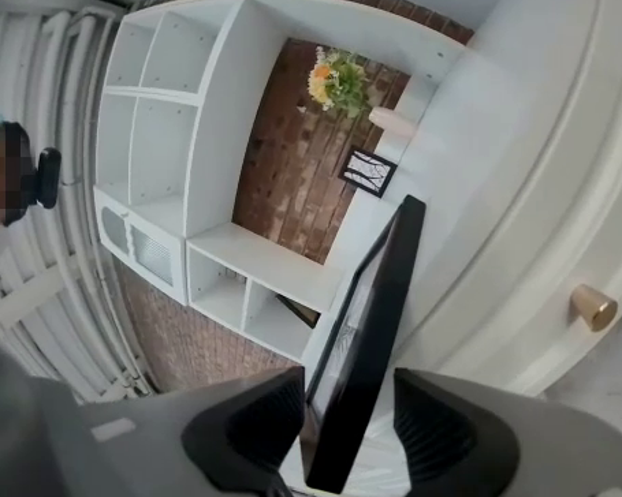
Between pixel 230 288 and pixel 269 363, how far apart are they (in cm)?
68.9

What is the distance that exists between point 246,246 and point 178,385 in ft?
8.480

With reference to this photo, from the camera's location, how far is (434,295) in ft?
0.271

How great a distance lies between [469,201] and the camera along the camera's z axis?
7.6cm

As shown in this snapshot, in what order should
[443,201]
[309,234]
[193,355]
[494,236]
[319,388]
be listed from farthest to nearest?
[193,355], [309,234], [319,388], [443,201], [494,236]

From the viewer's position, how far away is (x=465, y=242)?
0.238 feet

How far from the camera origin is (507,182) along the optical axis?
0.058 m

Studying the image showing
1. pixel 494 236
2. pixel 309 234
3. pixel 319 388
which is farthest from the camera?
pixel 309 234

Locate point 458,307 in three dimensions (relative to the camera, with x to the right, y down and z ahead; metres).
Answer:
(0.070, 0.028, 0.081)

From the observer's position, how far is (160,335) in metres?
1.615

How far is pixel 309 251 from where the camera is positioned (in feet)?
2.788

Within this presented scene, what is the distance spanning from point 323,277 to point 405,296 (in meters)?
0.605

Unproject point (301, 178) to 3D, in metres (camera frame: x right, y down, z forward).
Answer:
(-0.039, -0.258, 0.751)

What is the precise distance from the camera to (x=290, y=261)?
0.710m

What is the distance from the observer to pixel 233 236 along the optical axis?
2.378ft

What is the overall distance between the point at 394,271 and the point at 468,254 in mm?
35

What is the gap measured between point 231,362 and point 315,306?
1.232 m

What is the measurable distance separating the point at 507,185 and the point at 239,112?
71.2cm

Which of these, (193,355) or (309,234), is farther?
(193,355)

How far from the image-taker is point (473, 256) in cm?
7.0

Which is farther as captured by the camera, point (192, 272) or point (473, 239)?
point (192, 272)

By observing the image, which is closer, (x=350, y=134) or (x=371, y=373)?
(x=371, y=373)

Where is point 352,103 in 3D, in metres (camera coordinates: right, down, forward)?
(0.083, -0.340, 0.425)
